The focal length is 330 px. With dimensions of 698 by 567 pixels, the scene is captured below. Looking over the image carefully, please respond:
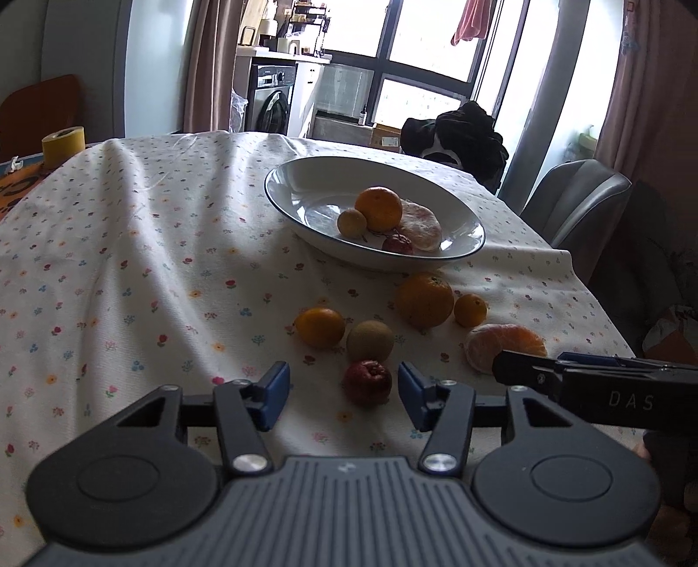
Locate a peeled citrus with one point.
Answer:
[501,346]

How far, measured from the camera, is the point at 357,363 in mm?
167

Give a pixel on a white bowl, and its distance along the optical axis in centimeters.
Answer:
(305, 183), 32.1 centimeters

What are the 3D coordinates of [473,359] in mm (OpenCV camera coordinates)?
(84, 45, 196)

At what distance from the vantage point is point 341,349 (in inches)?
7.56

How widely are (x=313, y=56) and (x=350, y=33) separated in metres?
0.442

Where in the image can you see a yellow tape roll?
(63, 139)

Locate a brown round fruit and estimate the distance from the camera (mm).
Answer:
[370, 341], 176 mm

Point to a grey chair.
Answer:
(580, 205)

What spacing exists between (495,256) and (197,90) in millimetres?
1216

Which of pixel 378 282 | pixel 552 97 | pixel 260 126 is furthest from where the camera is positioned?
pixel 260 126

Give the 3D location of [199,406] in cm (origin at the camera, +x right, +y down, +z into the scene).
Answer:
(-4.3, 3.5, 8.6)

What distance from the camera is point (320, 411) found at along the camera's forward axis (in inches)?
6.23

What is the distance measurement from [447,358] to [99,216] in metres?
0.333

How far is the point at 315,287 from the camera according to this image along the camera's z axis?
0.756ft

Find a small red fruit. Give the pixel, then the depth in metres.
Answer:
(367, 382), 0.160 metres

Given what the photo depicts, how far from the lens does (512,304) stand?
26.7cm

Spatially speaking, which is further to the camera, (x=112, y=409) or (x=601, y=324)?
(x=601, y=324)

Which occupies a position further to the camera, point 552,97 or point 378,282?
point 552,97

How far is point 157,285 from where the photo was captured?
0.599 feet

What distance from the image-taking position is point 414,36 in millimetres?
2061

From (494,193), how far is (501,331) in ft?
4.241

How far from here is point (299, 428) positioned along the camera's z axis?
0.149 m
